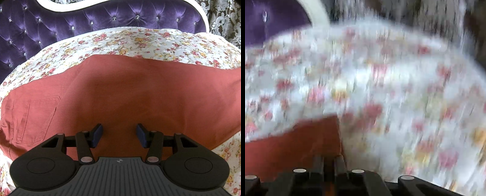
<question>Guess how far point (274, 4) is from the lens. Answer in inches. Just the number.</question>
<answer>16.3</answer>
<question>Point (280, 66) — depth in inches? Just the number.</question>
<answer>13.9</answer>
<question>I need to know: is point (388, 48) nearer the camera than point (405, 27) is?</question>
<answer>Yes.</answer>
